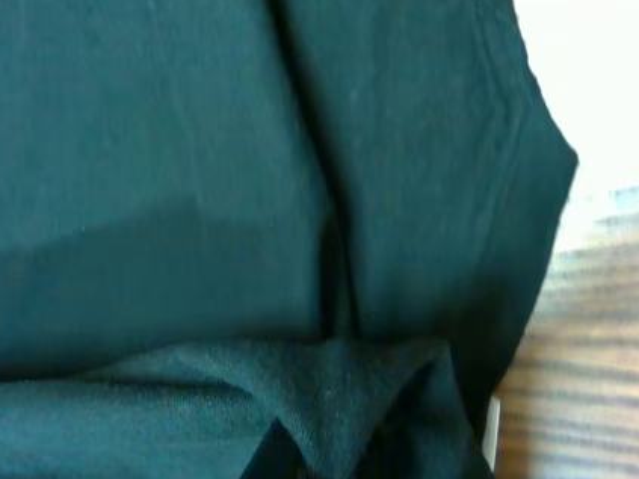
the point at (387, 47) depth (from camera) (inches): 6.5
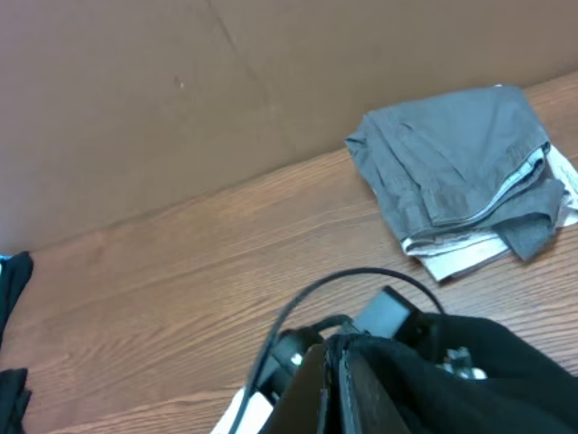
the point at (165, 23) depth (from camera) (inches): 22.7
